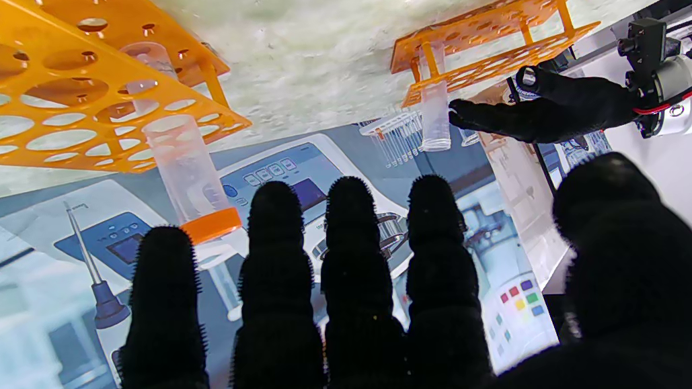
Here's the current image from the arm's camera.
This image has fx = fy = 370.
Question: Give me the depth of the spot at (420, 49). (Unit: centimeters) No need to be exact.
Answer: Around 41 cm.

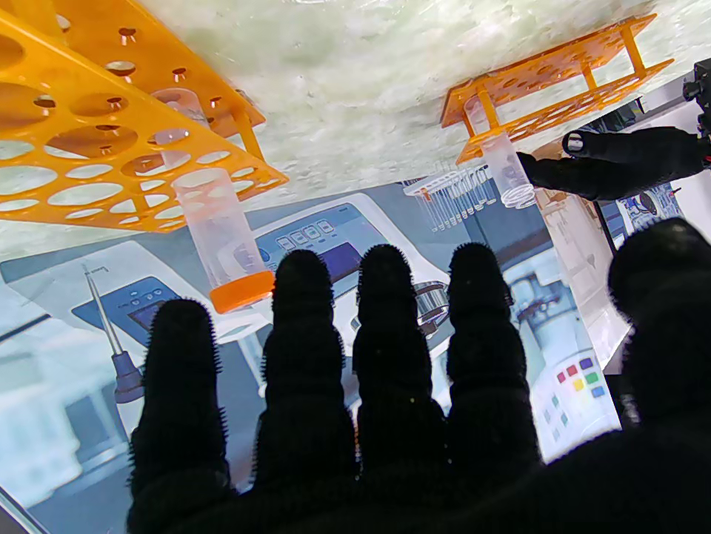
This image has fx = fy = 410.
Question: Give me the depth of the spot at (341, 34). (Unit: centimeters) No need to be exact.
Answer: Around 24 cm.

